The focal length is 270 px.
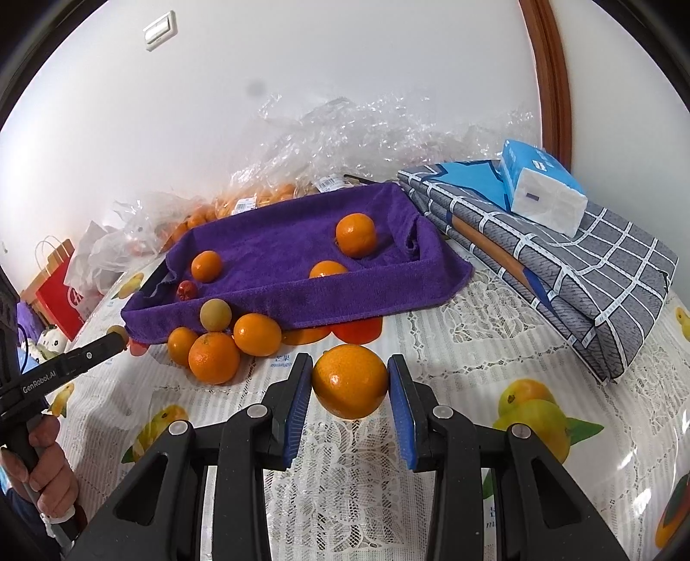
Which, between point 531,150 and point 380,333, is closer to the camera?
point 380,333

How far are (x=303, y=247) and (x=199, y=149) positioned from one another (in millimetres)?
408

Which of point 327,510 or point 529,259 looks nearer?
point 327,510

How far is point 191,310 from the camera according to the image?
0.658 feet

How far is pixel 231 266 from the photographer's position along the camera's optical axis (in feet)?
0.99

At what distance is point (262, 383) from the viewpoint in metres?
0.17

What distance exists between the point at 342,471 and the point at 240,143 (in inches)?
22.25

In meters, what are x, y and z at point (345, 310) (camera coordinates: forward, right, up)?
(0.197, -0.003, -0.013)

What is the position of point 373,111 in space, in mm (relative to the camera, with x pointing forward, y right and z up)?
(393, 43, 324)

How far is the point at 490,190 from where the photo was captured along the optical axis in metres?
0.28

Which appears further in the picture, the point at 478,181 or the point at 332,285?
the point at 478,181

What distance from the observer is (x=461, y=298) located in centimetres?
19.9

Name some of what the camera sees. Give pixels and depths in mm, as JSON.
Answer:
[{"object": "purple towel", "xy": [277, 250], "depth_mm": 311}, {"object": "tablecloth", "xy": [452, 329], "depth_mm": 178}]

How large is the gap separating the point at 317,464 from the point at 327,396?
0.06 meters

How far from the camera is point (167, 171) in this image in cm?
47.3

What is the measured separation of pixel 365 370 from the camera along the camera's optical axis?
10.4 cm

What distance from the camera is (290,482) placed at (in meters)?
0.11
